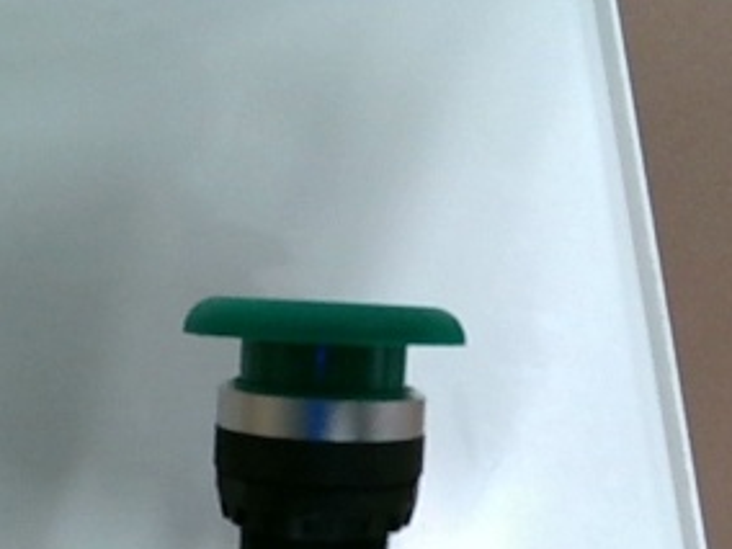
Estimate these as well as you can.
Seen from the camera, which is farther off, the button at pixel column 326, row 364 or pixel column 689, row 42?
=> pixel column 689, row 42
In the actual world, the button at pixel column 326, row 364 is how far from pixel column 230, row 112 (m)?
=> 0.141
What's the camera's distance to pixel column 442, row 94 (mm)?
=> 265
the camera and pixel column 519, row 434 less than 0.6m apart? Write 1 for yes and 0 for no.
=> 1
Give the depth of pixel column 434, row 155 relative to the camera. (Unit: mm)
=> 262
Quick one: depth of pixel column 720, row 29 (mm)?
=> 325
